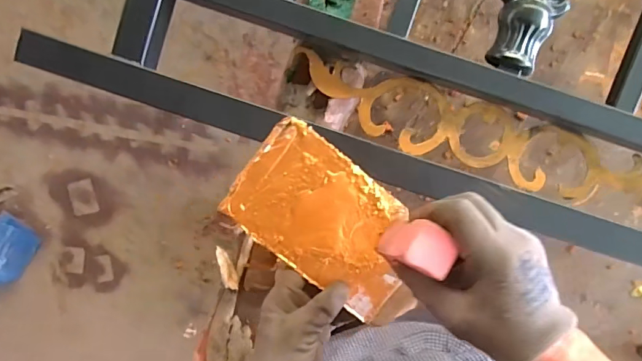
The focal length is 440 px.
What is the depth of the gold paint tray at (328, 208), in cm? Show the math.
Edge pixels: (239, 171), (414, 303)
Actual span ≈ 19.9 cm
Span in pixels = sqrt((414 - 239)^2 + (303 - 171)^2) = 219 px
Distance from the camera = focal length * actual span / span in pixels = 440 * 19.9 / 219 = 40.0 cm
